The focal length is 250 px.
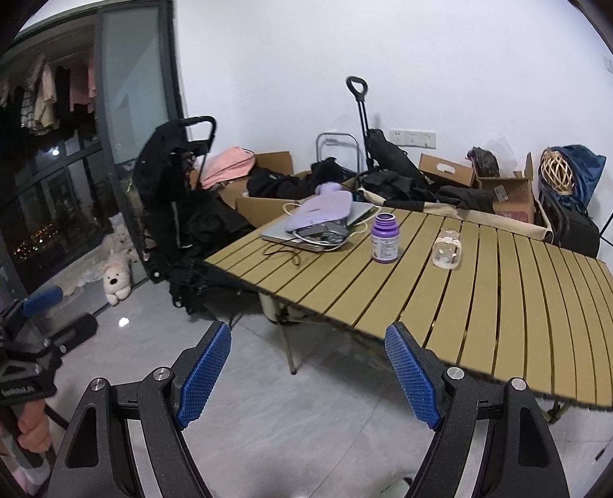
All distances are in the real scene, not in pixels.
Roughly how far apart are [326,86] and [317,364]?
4.699ft

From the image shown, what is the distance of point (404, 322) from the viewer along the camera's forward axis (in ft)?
1.200

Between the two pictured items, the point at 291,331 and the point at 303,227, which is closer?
the point at 303,227

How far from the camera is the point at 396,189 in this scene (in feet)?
2.915

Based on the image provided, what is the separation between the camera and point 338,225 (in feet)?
1.924

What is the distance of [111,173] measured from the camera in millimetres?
1191

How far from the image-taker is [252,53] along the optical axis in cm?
132.9

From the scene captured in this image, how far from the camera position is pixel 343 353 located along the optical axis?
87.3 cm

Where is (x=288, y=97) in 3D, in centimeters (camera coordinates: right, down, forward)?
(-11.7, -99.0, 139.2)

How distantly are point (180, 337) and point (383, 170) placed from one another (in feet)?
4.097

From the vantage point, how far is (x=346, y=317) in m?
0.401

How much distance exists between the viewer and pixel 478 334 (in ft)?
1.000

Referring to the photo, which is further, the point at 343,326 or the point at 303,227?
the point at 303,227

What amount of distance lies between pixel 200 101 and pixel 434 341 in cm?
201.4

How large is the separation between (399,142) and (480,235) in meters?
0.792

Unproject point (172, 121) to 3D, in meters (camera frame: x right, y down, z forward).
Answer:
(-0.547, -0.527, 0.804)

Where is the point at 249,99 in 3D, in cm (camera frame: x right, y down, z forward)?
(-42.0, -112.0, 156.2)

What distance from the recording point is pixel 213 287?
3.340 ft

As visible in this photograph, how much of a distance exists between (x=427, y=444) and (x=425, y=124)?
1.331 meters

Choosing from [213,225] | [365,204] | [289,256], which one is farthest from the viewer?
[213,225]

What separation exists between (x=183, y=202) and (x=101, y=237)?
7.906 feet

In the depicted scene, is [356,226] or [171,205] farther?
[171,205]

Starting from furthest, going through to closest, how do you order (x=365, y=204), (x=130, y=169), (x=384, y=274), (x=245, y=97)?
(x=245, y=97)
(x=130, y=169)
(x=365, y=204)
(x=384, y=274)
